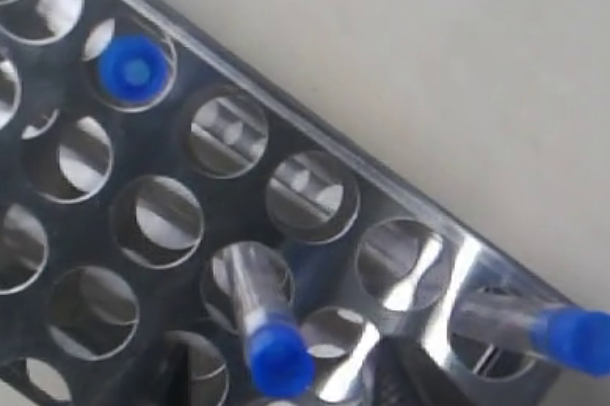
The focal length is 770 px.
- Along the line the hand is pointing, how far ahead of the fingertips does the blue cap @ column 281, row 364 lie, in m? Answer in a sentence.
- The along-axis distance from the fingertips to the blue cap @ column 281, row 364 works out to 0.023 m.
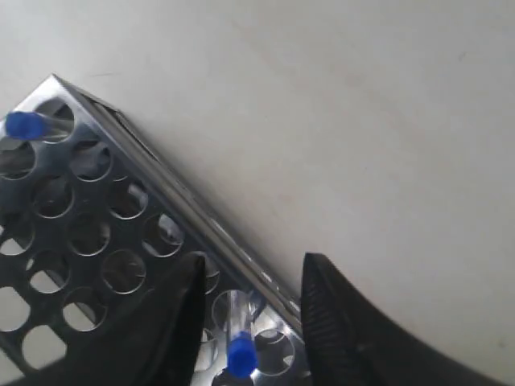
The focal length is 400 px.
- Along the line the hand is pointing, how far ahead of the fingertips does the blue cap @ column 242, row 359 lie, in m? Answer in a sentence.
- The along-axis distance from the fingertips to the blue cap @ column 242, row 359 works out to 0.018 m.
